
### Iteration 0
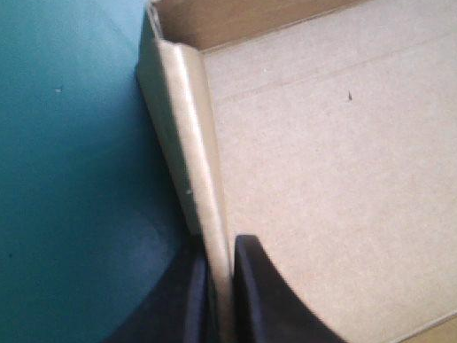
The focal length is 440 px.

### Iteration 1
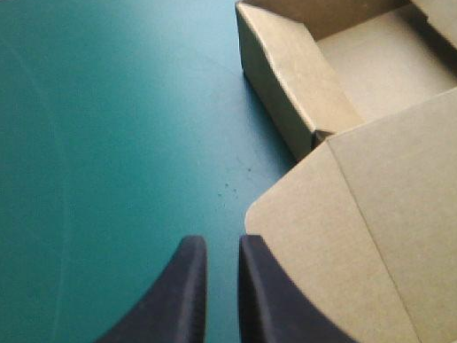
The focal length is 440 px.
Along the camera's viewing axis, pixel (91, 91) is 53.5 cm out.
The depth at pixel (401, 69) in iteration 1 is 50.2 cm.
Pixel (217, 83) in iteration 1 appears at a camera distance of 52.3 cm.
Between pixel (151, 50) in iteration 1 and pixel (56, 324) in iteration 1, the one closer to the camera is pixel (56, 324) in iteration 1.
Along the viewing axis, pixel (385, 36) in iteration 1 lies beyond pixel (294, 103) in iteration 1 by 16.5 cm.
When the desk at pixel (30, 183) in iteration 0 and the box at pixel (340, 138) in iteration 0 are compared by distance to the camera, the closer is the desk.
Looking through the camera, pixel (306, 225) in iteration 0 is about 21.6 cm away.
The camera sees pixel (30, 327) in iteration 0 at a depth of 19.5 cm.
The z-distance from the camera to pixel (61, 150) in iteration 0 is 18.6 cm.
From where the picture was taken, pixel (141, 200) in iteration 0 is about 19.8 cm away.
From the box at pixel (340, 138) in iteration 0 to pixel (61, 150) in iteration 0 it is 12.9 cm.
